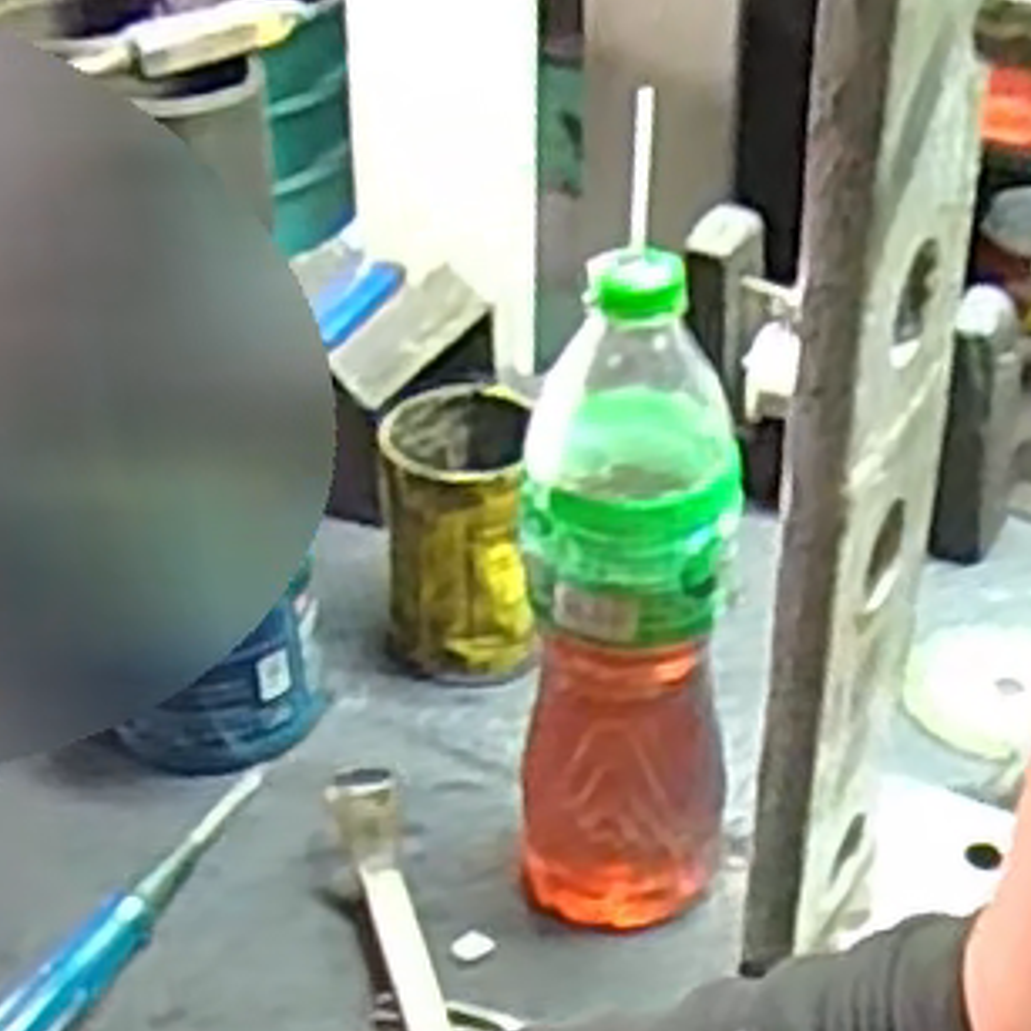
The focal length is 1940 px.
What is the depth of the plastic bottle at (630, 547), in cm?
70.6
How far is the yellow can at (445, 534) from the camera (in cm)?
87.6
